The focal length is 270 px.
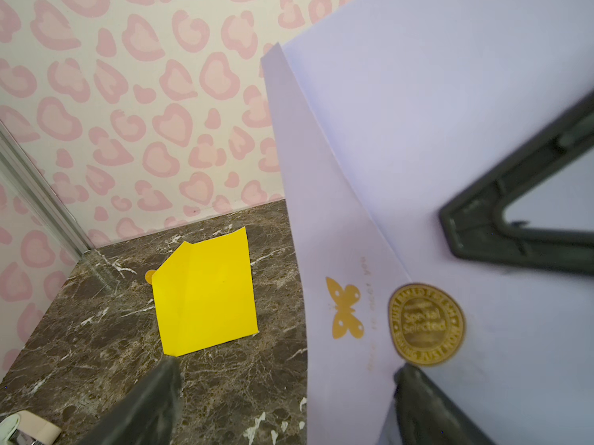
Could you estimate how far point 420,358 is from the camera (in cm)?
8.0

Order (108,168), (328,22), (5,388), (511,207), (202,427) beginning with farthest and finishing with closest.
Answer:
(108,168), (5,388), (202,427), (328,22), (511,207)

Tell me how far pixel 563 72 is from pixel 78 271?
0.680m

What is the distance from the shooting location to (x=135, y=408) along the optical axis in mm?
67

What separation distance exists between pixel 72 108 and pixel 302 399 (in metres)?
0.559

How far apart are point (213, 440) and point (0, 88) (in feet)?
1.936

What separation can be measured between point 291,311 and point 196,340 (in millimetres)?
133

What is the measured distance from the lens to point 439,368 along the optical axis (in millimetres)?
76

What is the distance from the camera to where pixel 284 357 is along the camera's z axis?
1.069ft

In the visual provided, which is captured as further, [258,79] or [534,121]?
[258,79]

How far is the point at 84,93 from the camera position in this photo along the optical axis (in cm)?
43.4

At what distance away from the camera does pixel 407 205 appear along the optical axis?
0.282ft

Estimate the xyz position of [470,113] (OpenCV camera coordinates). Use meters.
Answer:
(0.050, -0.030, 0.080)

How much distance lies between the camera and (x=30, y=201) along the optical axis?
0.483m

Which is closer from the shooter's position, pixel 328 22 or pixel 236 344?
pixel 328 22

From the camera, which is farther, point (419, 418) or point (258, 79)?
point (258, 79)

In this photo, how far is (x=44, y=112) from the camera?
17.18 inches

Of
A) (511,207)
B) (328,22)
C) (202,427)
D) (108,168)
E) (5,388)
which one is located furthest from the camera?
(108,168)

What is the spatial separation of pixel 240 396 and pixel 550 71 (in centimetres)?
34.2

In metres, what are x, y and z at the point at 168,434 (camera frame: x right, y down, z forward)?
(-0.041, 0.063, 0.083)

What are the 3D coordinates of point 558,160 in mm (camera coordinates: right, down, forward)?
(60, -13, 64)

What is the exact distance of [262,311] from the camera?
0.381 meters

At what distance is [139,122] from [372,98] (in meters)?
0.512
